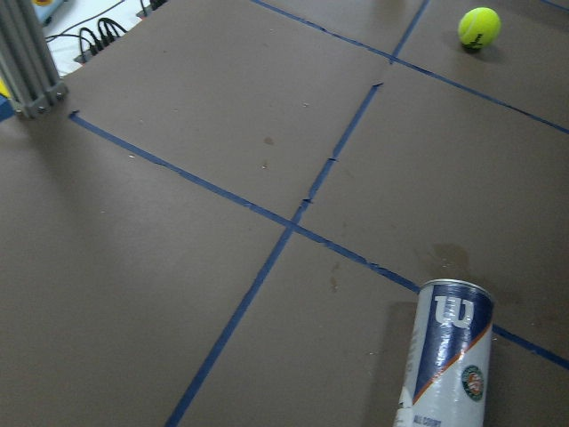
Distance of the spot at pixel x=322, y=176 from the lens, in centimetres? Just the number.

55.8

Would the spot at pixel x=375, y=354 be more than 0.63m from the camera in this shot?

No.

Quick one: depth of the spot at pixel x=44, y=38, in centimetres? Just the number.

50.8

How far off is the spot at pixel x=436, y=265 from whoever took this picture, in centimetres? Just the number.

50.5

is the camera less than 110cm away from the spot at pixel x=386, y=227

Yes.

